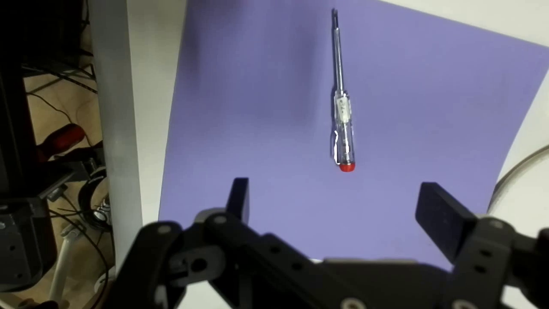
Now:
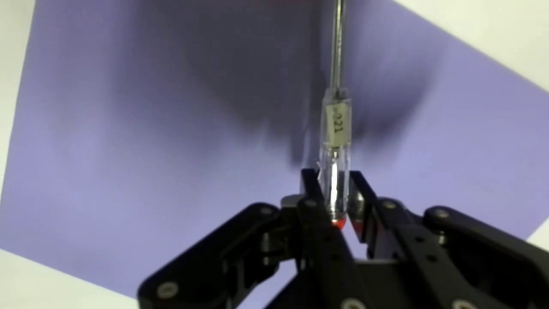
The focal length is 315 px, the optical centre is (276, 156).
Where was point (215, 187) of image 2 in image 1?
[302, 150]
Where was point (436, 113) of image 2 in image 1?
[435, 62]
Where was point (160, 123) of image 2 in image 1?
[261, 114]
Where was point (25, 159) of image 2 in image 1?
[176, 162]
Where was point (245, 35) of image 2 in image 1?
[307, 45]
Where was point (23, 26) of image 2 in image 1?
[171, 74]
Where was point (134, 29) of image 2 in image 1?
[239, 58]
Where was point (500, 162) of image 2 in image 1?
[484, 83]
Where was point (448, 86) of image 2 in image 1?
[438, 43]
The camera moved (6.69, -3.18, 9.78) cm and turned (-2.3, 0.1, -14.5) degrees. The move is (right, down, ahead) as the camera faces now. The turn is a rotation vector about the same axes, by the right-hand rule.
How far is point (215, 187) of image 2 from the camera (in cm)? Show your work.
Match in image 1: (302, 150)
Lens distortion: small
Corrected for the turn = (302, 150) rotated by (2.3, -0.1, 14.5) degrees = (304, 144)
Parallax in x = 304 - 215 = 89 px
Pixels from centre = 304 - 276 = 28 px
Depth = (focal length * move right - pixels from centre * move ahead) / parallax = (315 * 6.69 - 28 * 9.78) / 89 = (2107.35 - 273.84) / 89 = 1833.51 / 89 = 20.6 cm
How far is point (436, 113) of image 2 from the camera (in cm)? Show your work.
Match in image 1: (435, 62)
Lens distortion: small
Corrected for the turn = (435, 62) rotated by (2.3, -0.1, 14.5) degrees = (456, 92)
Parallax in y = 92 - 113 = -21 px
Pixels from centre = 92 - 156 = -64 px
Depth = (focal length * move down - pixels from centre * move ahead) / parallax = (315 * (-3.18) - (-64) * 9.78) / (-21) = (-1001.7 - (-625.92)) / (-21) = -375.78 / (-21) = 17.9 cm
